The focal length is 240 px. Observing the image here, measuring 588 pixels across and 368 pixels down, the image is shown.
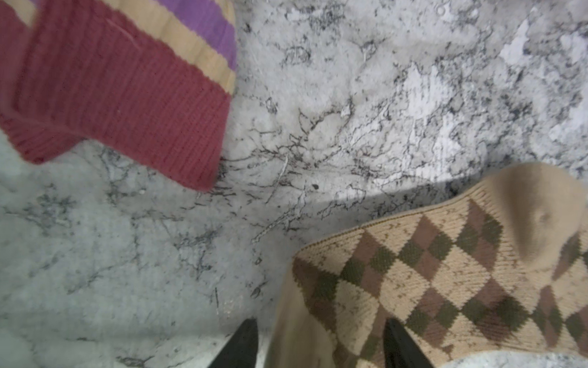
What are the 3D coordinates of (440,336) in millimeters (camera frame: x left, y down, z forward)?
(-77, 74, 116)

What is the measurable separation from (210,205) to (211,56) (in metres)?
0.06

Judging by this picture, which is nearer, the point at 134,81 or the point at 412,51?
the point at 134,81

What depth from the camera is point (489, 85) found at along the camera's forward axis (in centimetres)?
12.7

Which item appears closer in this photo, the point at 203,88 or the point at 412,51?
the point at 203,88

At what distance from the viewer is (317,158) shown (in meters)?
0.13

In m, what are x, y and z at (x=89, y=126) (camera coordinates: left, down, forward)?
(0.071, -0.019, 0.093)

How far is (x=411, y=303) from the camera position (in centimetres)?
11.4

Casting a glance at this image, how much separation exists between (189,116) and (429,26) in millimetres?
130

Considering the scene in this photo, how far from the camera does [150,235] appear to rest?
5.00 inches

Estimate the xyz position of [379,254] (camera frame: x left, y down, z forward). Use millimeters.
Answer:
(-41, 32, 111)

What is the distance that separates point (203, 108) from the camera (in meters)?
0.10

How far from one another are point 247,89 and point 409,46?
0.09 metres

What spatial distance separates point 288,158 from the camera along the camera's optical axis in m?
0.13

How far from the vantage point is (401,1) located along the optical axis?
12.7cm

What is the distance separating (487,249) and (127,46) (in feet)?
0.56

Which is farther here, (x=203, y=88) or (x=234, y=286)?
(x=234, y=286)

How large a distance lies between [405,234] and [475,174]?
0.190 ft

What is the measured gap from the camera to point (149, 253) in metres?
0.13

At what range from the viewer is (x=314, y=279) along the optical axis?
0.348 ft

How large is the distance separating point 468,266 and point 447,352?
4.5 cm
